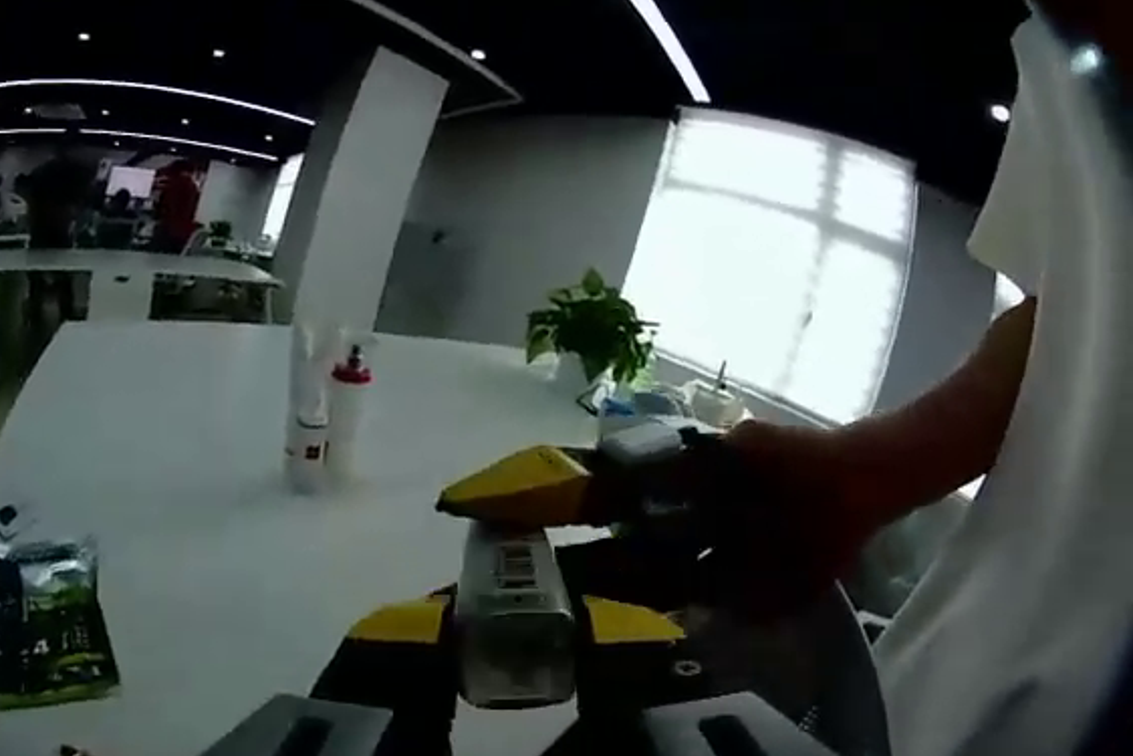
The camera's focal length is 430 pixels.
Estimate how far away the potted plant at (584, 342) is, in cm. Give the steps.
Actual size ≈ 29.6 cm
Edges: (558, 369), (627, 301)
Size in the image = sqrt((627 - 558)^2 + (369 - 301)^2) = 97 px
Depth = focal length * actual size / size in the image = 430 * 29.6 / 97 = 131.2 cm
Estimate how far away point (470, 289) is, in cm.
333.3
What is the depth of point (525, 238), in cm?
304.0
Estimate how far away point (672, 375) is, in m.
2.482
